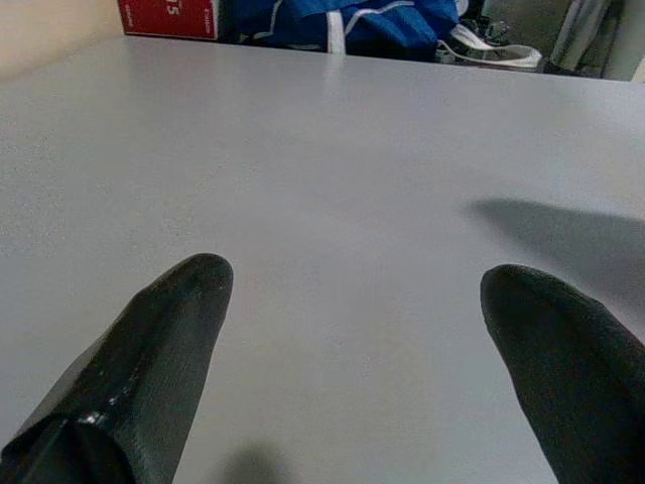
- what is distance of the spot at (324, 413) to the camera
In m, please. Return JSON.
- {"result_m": 0.148}
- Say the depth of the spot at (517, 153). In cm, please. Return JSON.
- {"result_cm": 36.2}
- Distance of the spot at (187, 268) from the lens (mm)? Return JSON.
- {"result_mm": 87}
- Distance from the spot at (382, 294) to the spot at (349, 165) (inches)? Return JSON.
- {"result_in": 5.8}
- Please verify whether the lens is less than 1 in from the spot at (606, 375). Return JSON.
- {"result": false}
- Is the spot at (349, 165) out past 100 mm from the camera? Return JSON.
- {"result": true}
